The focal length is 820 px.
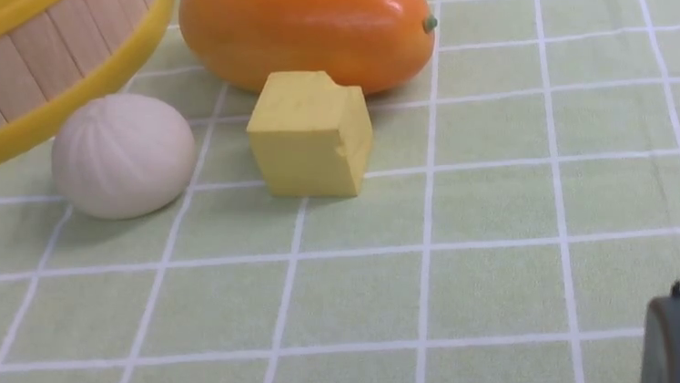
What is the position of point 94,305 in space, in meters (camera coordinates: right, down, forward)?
(-0.086, 0.040, 0.308)

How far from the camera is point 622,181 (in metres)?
0.288

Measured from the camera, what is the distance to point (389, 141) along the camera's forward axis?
0.331m

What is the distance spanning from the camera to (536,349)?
0.250 meters

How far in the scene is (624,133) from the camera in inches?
11.93

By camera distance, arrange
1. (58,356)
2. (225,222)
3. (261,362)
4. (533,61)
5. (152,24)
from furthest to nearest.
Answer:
(152,24), (533,61), (225,222), (58,356), (261,362)

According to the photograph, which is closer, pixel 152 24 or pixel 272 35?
pixel 272 35

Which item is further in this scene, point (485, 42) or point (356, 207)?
point (485, 42)

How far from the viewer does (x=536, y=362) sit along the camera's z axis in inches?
9.73

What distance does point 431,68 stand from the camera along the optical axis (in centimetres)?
35.7

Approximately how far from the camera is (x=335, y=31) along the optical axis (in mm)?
321

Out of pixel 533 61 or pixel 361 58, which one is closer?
pixel 361 58

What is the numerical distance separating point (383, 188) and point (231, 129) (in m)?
0.082

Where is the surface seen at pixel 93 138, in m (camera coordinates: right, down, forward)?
(-0.089, -0.020, 0.316)

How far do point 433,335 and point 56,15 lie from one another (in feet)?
0.699

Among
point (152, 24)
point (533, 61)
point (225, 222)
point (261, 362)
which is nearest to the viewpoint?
point (261, 362)

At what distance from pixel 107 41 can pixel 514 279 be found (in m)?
0.220

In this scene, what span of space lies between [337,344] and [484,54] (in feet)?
0.502

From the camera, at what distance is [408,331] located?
266mm

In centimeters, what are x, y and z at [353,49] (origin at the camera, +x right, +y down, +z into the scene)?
(0.5, -5.5, 32.1)

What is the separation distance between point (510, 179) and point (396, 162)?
46mm

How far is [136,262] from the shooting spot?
31.8 centimetres

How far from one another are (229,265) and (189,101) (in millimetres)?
105
